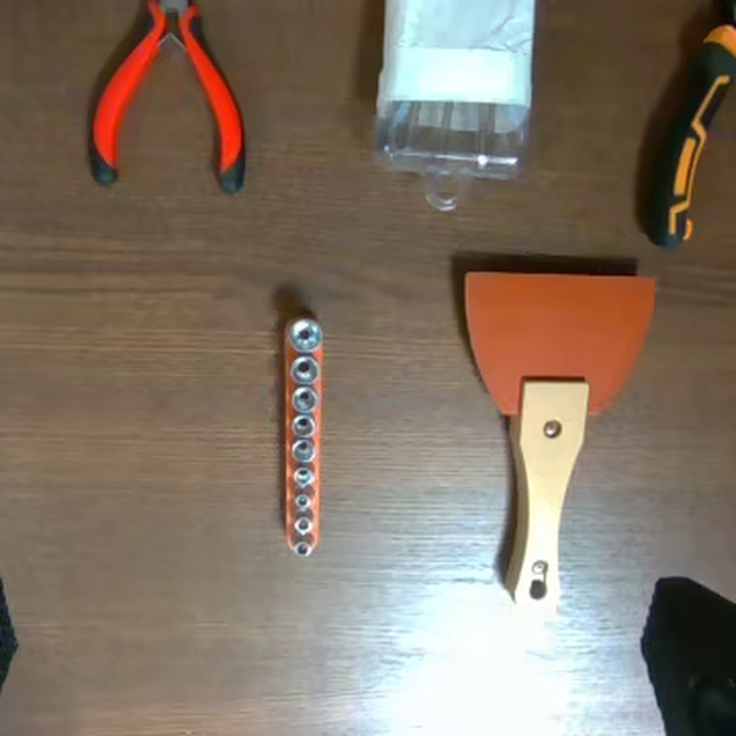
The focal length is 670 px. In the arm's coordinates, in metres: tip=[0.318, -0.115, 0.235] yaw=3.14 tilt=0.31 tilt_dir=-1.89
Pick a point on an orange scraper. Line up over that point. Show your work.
Orange scraper: pixel (557, 326)
Where the gripper would land: (275, 370)
Error right in the picture ≈ 0.140 m
Error up in the picture ≈ 0.023 m
Picture right, in the arm's axes = (cos(yaw), sin(yaw)) = (cos(3.14), sin(3.14)) = (-1.000, 0.002)
Picture up, in the arm's axes = (-sin(yaw), cos(yaw)) = (-0.002, -1.000)
Move = error right * picture right + error up * picture up = 0.140 * (-1.000, 0.002) + 0.023 * (-0.002, -1.000) = (-0.140, -0.023) m
Goal = tip + move = (0.318, -0.115) + (-0.140, -0.023) = (0.178, -0.138) m
Length of the move = sqrt((-0.140)^2 + (-0.023)^2) = 0.142 m
Already lined up (within 0.02 m)? 0.142 >= 0.02, so no
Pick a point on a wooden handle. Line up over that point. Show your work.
Wooden handle: pixel (553, 416)
Where the gripper would land: (275, 370)
Error right in the picture ≈ 0.140 m
Error up in the picture ≈ -0.023 m
Picture right, in the arm's axes = (cos(yaw), sin(yaw)) = (cos(3.14), sin(3.14)) = (-1.000, 0.002)
Picture up, in the arm's axes = (-sin(yaw), cos(yaw)) = (-0.002, -1.000)
Move = error right * picture right + error up * picture up = 0.140 * (-1.000, 0.002) + (-0.023) * (-0.002, -1.000) = (-0.140, 0.023) m
Goal = tip + move = (0.318, -0.115) + (-0.140, 0.023) = (0.178, -0.092) m
Length of the move = sqrt((-0.140)^2 + 0.023^2) = 0.142 m
Already lined up (within 0.02 m)? 0.142 >= 0.02, so no
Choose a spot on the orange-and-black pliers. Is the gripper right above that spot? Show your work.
Orange-and-black pliers: pixel (185, 31)
Where the gripper would land: (275, 370)
Error right in the picture ≈ -0.040 m
Error up in the picture ≈ 0.156 m
Picture right, in the arm's axes = (cos(yaw), sin(yaw)) = (cos(3.14), sin(3.14)) = (-1.000, 0.002)
Picture up, in the arm's axes = (-sin(yaw), cos(yaw)) = (-0.002, -1.000)
Move = error right * picture right + error up * picture up = -0.040 * (-1.000, 0.002) + 0.156 * (-0.002, -1.000) = (0.040, -0.156) m
Goal = tip + move = (0.318, -0.115) + (0.040, -0.156) = (0.358, -0.271) m
Length of the move = sqrt(0.040^2 + (-0.156)^2) = 0.161 m
Lined up (within 0.02 m)? 0.161 >= 0.02, so no
